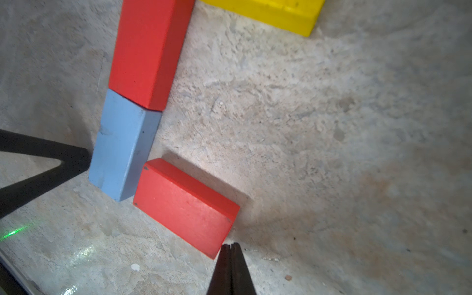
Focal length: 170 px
How far does the blue block extend at its longest in cm? A rough figure will do. Number only.
Answer:
6
From this vantage point, how far off is the blue block in cm? A rough figure will do. Number only.
Answer:
10
